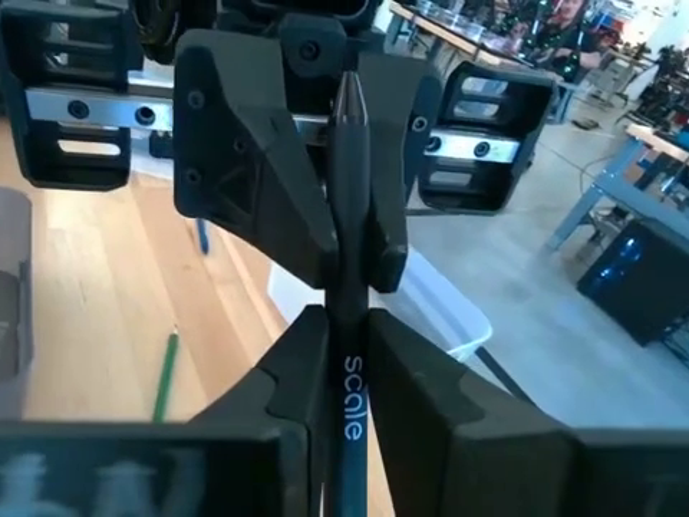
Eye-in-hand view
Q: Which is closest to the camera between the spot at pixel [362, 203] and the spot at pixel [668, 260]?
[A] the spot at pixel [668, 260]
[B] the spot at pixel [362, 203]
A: B
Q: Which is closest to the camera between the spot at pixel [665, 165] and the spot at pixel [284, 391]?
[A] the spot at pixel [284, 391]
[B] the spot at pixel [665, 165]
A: A
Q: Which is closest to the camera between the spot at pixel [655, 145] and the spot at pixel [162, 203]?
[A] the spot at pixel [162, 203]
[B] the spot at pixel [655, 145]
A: A
